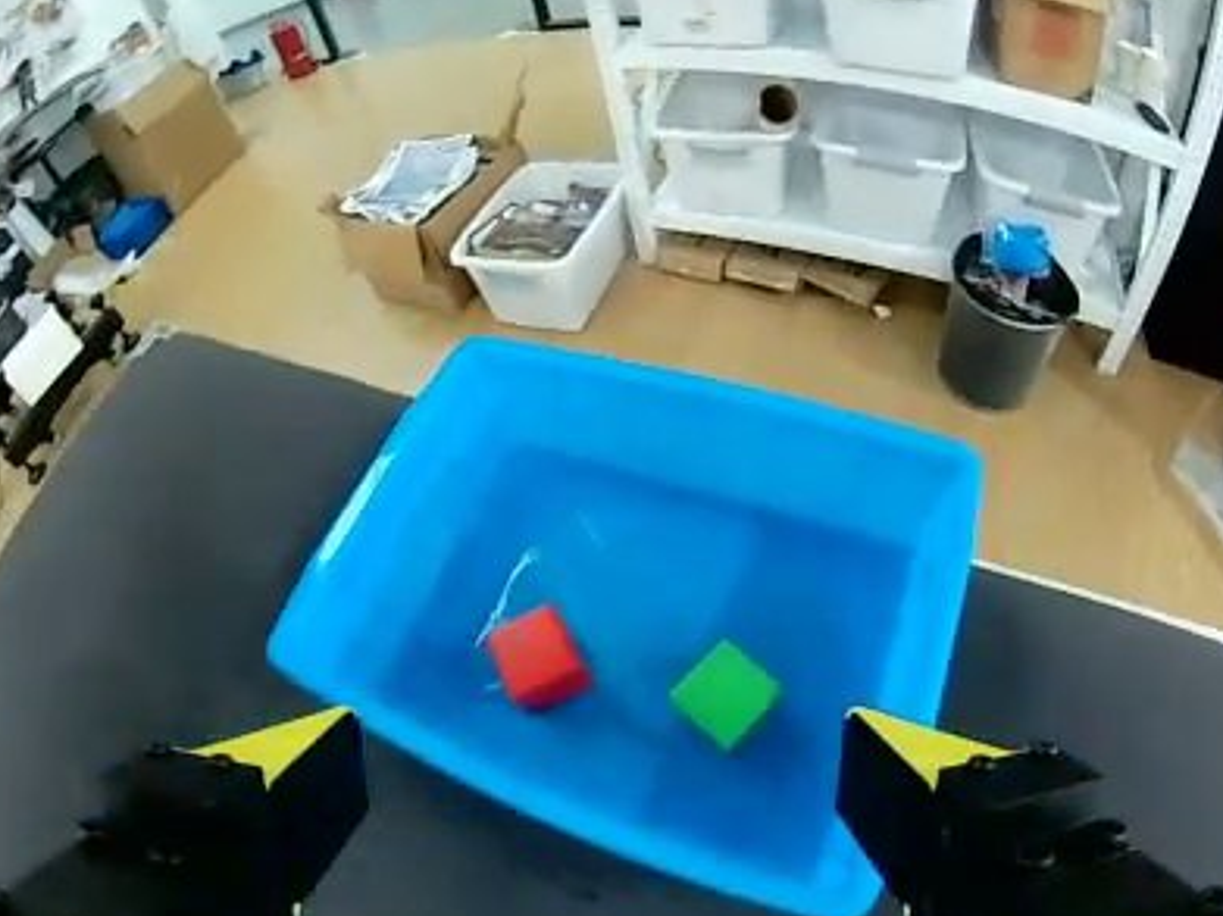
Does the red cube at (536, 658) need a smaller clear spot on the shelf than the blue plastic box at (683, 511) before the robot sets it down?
yes
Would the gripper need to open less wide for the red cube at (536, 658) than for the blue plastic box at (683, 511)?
yes
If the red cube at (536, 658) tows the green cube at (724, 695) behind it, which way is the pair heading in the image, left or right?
left
